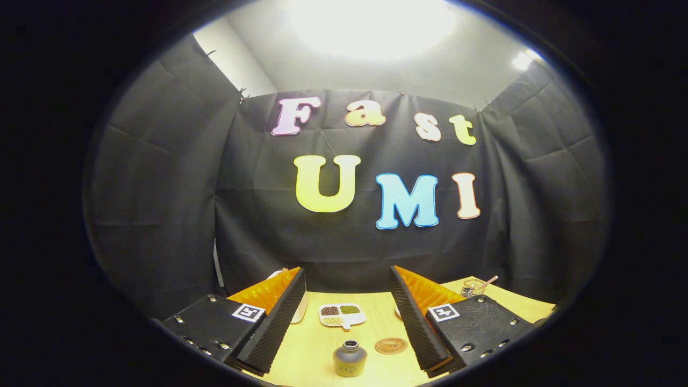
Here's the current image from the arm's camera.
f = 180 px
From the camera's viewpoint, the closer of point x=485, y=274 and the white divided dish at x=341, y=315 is the white divided dish at x=341, y=315.
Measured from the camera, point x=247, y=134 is 83.9 cm away.
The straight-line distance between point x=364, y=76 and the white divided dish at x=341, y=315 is 246.4 cm.
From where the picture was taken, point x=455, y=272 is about 77.1 cm away.
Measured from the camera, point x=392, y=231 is 78.8 cm away.
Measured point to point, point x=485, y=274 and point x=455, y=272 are 29.9 cm apart.
